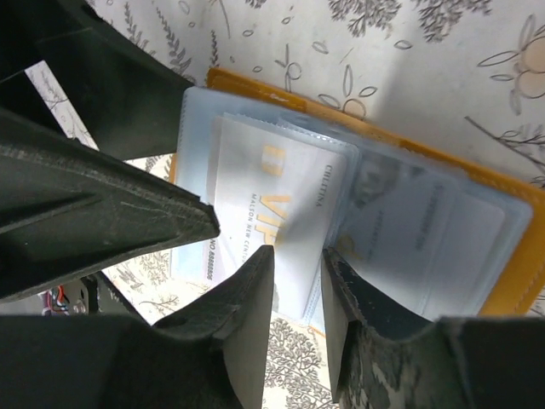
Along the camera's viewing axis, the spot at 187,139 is 15.6 centimeters out.
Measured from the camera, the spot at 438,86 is 11.6 centimeters away.
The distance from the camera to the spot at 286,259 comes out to 15.5 centimeters.
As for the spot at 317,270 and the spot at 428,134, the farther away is the spot at 317,270.
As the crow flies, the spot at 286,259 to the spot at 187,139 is 6.5 centimeters.
